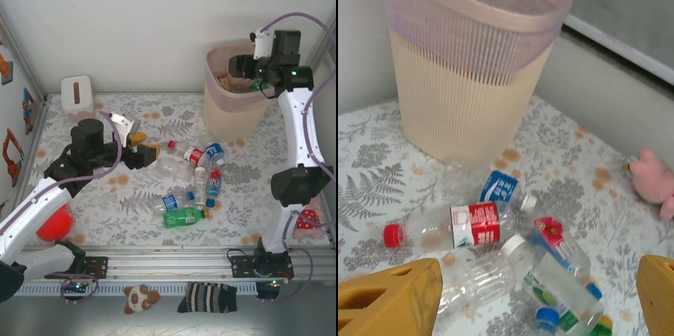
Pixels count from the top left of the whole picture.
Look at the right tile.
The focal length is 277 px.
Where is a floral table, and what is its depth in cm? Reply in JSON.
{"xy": [355, 176], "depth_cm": 45.2}
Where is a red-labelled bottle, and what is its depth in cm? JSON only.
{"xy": [463, 225], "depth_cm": 38.0}
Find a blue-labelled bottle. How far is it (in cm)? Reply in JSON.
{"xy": [498, 190], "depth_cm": 44.7}
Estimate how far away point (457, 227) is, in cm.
37.8
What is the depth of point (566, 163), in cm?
63.5
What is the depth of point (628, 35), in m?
0.70
